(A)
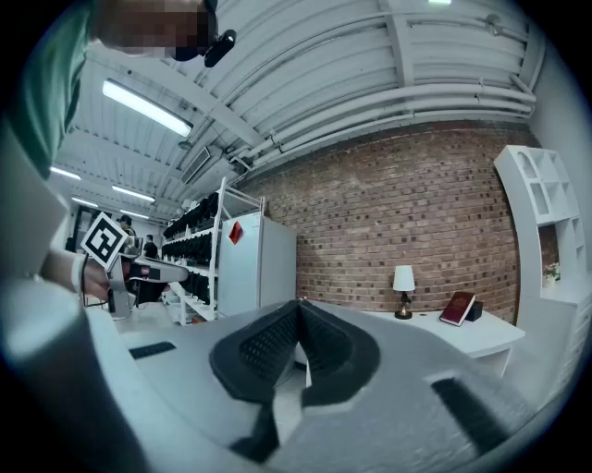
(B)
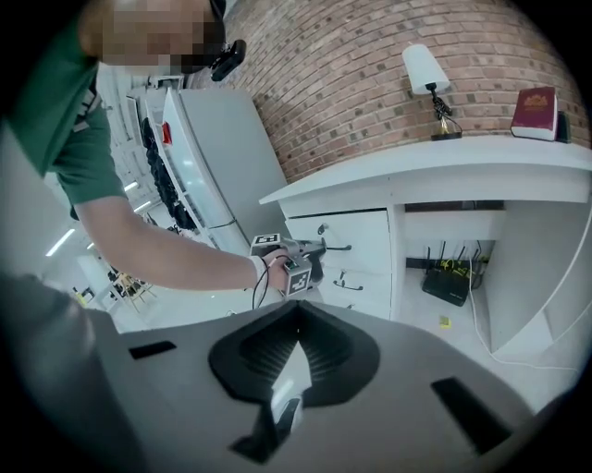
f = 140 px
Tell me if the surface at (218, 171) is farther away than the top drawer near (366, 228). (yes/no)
yes
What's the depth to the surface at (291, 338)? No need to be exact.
~92 mm
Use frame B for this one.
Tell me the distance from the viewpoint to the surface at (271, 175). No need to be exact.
~885 mm
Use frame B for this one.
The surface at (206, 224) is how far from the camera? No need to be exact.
~990 mm
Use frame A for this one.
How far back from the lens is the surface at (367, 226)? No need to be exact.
~1149 mm
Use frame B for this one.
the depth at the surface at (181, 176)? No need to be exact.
~813 mm
